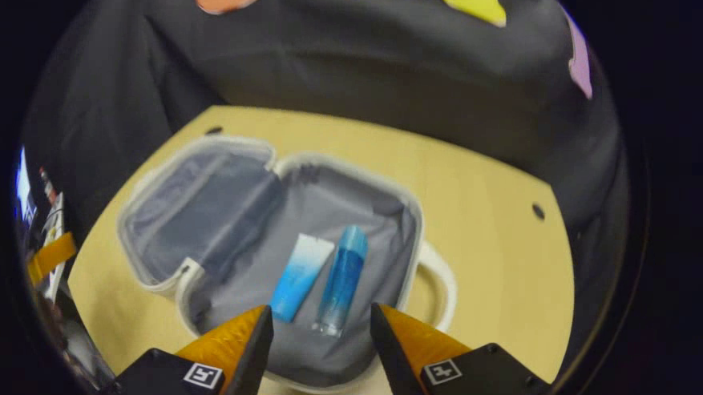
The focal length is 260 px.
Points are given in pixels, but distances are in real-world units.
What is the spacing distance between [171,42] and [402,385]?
827 mm

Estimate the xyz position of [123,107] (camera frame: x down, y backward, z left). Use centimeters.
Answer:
(-34.5, -53.9, 68.0)

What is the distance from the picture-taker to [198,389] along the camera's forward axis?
0.161 feet

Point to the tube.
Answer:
[300,278]

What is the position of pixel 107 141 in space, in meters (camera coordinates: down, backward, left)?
(-0.247, -0.580, 0.801)

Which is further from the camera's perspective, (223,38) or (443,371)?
(223,38)

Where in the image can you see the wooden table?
[497,259]

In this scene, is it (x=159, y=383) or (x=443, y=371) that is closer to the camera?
(x=159, y=383)

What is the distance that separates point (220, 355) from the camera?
0.079 m

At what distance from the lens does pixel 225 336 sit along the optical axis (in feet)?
0.312

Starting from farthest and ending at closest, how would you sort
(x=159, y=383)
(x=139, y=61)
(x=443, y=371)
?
(x=139, y=61), (x=443, y=371), (x=159, y=383)

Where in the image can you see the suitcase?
(224,227)

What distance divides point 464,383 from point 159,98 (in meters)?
0.888

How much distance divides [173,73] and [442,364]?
2.733ft

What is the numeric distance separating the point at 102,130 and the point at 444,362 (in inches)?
40.68

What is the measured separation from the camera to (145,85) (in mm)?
520

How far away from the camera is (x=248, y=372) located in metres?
0.076

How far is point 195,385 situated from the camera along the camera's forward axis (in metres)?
0.051

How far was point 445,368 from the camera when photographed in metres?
0.070

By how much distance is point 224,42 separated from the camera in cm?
51.5

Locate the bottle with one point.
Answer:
(342, 279)
